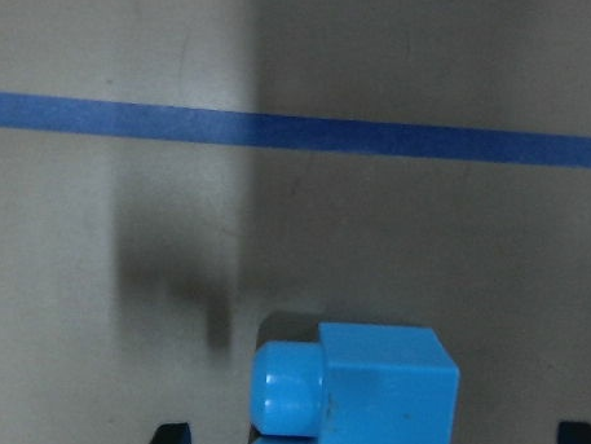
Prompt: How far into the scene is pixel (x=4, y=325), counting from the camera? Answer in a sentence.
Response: I'd estimate 18.8 centimeters.

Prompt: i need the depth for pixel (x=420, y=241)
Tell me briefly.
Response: Close to 18.8 centimeters.

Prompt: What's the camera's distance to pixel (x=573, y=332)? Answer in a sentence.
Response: It's about 19.6 centimeters away.

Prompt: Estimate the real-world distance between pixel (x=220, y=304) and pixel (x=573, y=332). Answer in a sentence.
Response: My estimate is 11.7 centimeters.

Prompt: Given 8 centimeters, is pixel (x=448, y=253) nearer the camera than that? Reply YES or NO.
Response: NO

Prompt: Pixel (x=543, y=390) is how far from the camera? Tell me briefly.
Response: Roughly 20.0 centimeters from the viewpoint.

